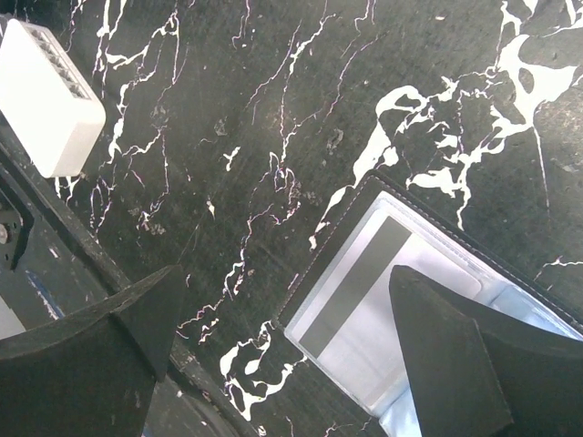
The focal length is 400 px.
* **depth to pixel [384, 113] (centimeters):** 17.9
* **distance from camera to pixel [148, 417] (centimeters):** 11.0
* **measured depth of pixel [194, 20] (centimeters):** 22.7
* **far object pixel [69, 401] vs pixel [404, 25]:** pixel [404, 25]
